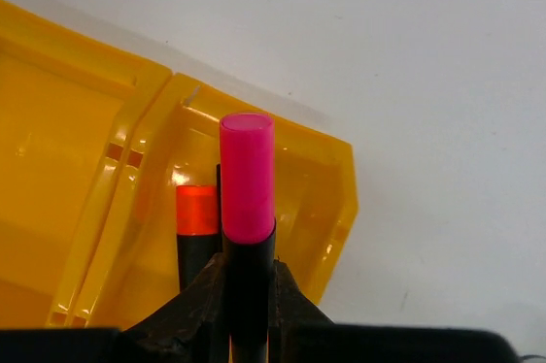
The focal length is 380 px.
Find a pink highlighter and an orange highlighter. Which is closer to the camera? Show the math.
Pink highlighter: at (246, 181), depth ≈ 9.8 cm
Orange highlighter: at (196, 225), depth ≈ 25.4 cm
Compare the depths: 9.8 < 25.4
Answer: pink highlighter
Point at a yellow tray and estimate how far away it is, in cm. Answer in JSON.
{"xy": [45, 115], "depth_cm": 24.6}
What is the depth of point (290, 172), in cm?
26.6
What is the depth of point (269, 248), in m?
0.114
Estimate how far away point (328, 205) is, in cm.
22.8
